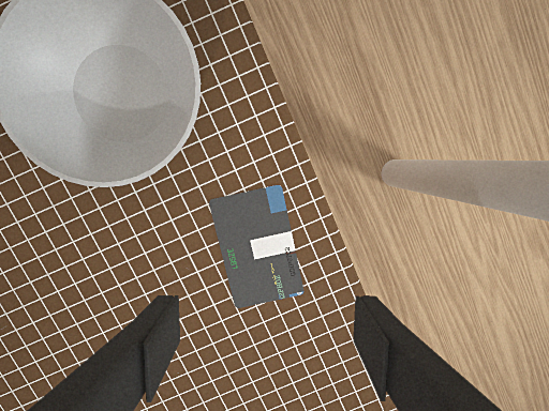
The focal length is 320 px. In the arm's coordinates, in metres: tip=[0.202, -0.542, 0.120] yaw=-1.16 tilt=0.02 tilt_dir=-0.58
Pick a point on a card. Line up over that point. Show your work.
Card: pixel (256, 246)
Where the gripper would land: (265, 242)
Gap right in the picture ≈ -0.007 m
Gap up in the picture ≈ -0.004 m
Picture right, in the arm's axes = (cos(yaw), sin(yaw)) = (cos(-1.16), sin(-1.16)) = (0.399, -0.917)
Picture up, in the arm's axes = (-sin(yaw), cos(yaw)) = (0.917, 0.399)
Move = gap right × picture right + gap up × picture up = -0.007 × (0.399, -0.917) + (-0.004) × (0.917, 0.399) = (-0.006, 0.005) m
Goal = tip + move = (0.202, -0.542) + (-0.006, 0.005) = (0.196, -0.537) m
Length of the move = √((-0.006)² + 0.005²) = 0.008 m
Already lined up (within 0.02 m)? 0.008 < 0.02, so yes
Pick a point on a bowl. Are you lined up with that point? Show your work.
Bowl: pixel (97, 87)
Where the gripper would land: (265, 242)
Gap right in the picture ≈ -0.113 m
Gap up in the picture ≈ 0.108 m
Picture right, in the arm's axes = (cos(yaw), sin(yaw)) = (cos(-1.16), sin(-1.16)) = (0.399, -0.917)
Picture up, in the arm's axes = (-sin(yaw), cos(yaw)) = (0.917, 0.399)
Move = gap right × picture right + gap up × picture up = -0.113 × (0.399, -0.917) + 0.108 × (0.917, 0.399) = (0.054, 0.147) m
Goal = tip + move = (0.202, -0.542) + (0.054, 0.147) = (0.256, -0.395) m
Length of the move = √(0.054² + 0.147²) = 0.157 m
Lined up (within 0.02 m)? 0.157 ≥ 0.02, so no
